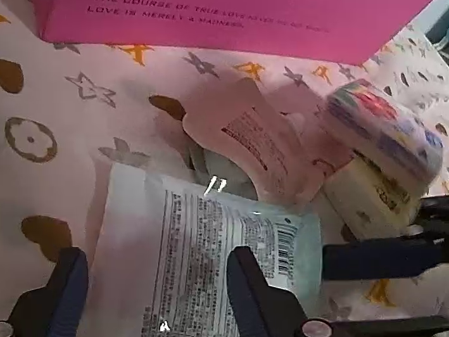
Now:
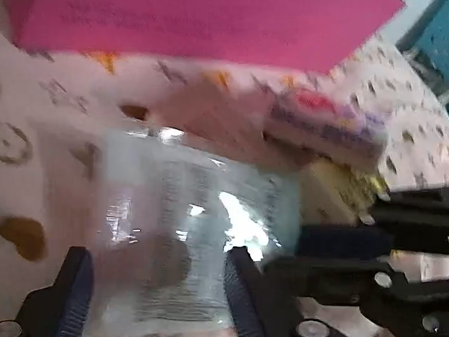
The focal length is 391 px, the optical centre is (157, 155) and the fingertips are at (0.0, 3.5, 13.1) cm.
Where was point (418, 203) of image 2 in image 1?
out of view
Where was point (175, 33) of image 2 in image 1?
[205, 23]
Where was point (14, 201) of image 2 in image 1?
[38, 200]
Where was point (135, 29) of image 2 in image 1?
[164, 19]
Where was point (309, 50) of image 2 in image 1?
[342, 41]
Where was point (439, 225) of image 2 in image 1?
out of view
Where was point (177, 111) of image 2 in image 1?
[209, 104]
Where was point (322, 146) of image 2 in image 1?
[360, 143]
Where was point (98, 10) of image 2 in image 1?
[125, 0]
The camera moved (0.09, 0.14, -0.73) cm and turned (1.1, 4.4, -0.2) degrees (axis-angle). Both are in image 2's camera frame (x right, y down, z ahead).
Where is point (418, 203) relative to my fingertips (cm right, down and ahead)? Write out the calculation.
In image 1: out of view, so can't triangulate
Depth ≈ 15.4 cm
Right of the camera ≈ 12.3 cm
Down from the camera ≈ 2.3 cm
Offset = (right, down, depth) - fingertips = (12.3, 2.3, 15.4) - (0.0, 3.5, 13.1) = (12.3, -1.2, 2.3) cm
Between the fingers? no
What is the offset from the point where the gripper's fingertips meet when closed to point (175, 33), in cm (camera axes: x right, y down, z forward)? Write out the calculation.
In image 1: (205, 23)
Lens distortion: small
Without the rotation = (205, 23) rotated by (-1.1, -4.4, 0.2) degrees = (175, 32)
Parallax in y = 32 - 33 = -1 px, too small to triangulate
Depth ≈ 21.8 cm
Right of the camera ≈ 1.0 cm
Down from the camera ≈ -7.0 cm
Offset = (right, down, depth) - fingertips = (1.0, -7.0, 21.8) - (0.0, 3.5, 13.1) = (1.0, -10.5, 8.7) cm
Between the fingers? no
